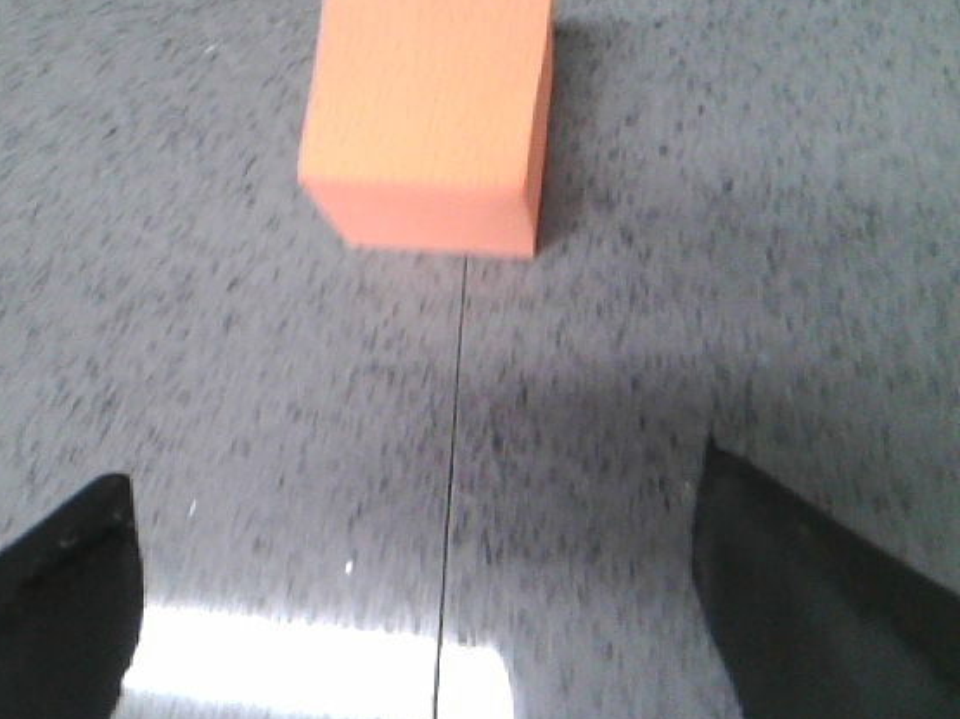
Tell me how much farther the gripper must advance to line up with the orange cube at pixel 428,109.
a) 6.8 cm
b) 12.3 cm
b
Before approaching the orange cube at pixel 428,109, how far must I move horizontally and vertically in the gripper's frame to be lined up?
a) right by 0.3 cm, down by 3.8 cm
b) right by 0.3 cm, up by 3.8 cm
b
